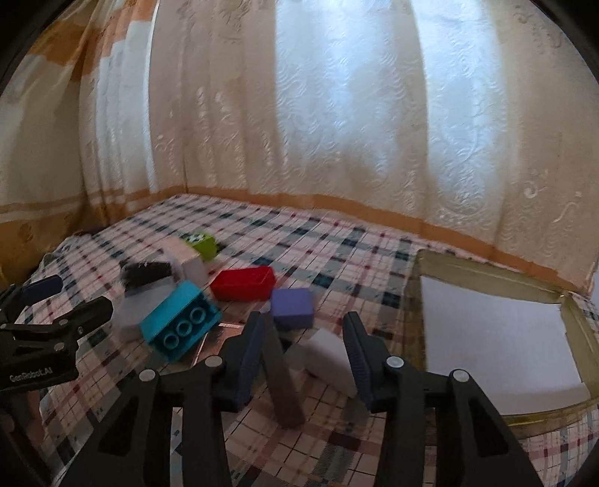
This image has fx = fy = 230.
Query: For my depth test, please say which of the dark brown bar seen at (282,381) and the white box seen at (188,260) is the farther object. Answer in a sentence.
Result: Comparing how far the dark brown bar seen at (282,381) and the white box seen at (188,260) are from the camera, the farther is the white box.
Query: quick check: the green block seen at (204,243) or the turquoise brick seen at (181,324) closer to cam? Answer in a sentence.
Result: Of the green block seen at (204,243) and the turquoise brick seen at (181,324), the camera is closer to the turquoise brick.
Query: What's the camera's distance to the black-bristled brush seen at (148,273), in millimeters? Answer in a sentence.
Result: The camera sees the black-bristled brush seen at (148,273) at a depth of 212 mm.
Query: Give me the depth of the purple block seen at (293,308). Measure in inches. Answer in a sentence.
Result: The purple block seen at (293,308) has a depth from the camera of 8.0 in.
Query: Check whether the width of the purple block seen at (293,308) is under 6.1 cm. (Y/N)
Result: Y
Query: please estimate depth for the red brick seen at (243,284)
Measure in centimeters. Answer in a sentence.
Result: The z-distance from the camera to the red brick seen at (243,284) is 21.9 cm.
